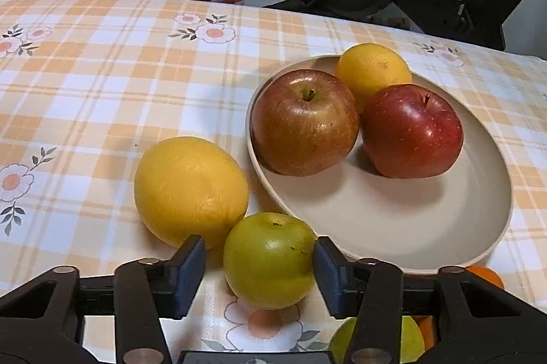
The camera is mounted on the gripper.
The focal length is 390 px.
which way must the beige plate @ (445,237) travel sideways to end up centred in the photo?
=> Left
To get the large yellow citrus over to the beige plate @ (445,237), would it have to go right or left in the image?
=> Right
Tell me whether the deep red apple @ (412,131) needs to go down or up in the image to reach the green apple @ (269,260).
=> Down
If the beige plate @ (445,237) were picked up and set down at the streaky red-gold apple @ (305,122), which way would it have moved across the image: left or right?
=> Left
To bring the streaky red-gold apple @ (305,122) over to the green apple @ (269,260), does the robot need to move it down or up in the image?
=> Down
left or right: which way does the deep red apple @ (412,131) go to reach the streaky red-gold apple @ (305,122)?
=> Left
